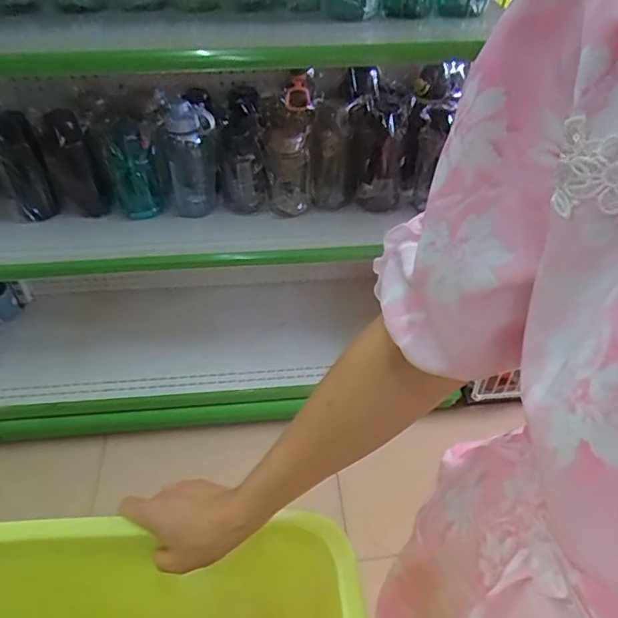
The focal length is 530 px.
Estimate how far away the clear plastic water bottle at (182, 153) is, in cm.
119.5
